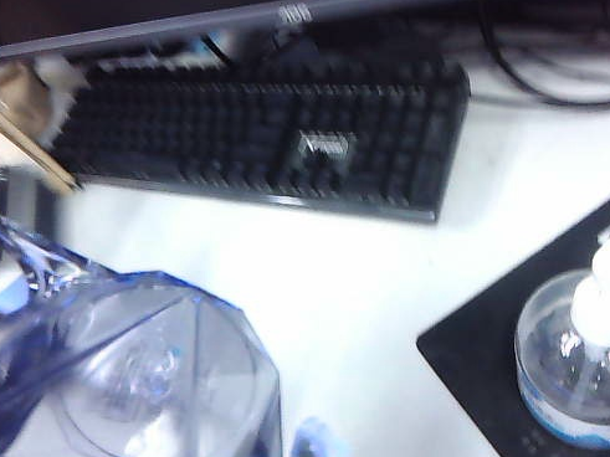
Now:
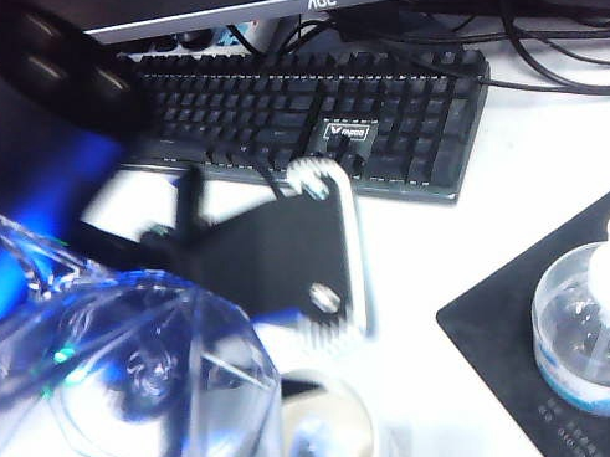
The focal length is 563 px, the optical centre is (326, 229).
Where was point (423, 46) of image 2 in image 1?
[401, 57]
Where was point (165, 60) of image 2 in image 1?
[138, 71]
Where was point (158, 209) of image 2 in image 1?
[129, 226]
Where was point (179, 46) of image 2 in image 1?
[151, 56]
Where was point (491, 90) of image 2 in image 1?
[471, 104]
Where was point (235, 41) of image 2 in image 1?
[208, 51]
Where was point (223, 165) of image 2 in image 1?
[197, 182]
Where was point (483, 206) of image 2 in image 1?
[464, 225]
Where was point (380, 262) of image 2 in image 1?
[359, 284]
